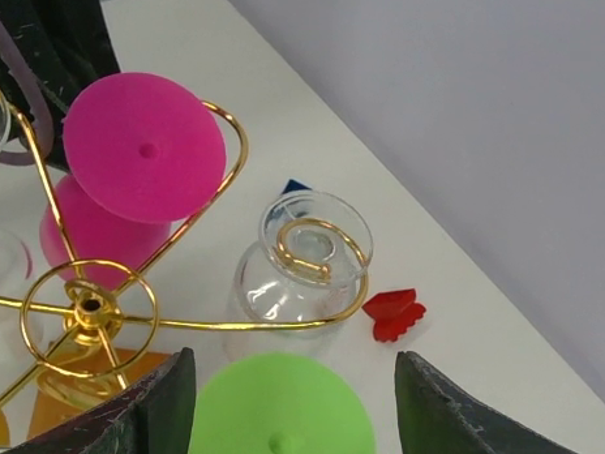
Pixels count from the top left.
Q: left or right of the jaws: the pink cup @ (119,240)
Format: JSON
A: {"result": "left"}
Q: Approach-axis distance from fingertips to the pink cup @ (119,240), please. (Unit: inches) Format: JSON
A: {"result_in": 6.2}
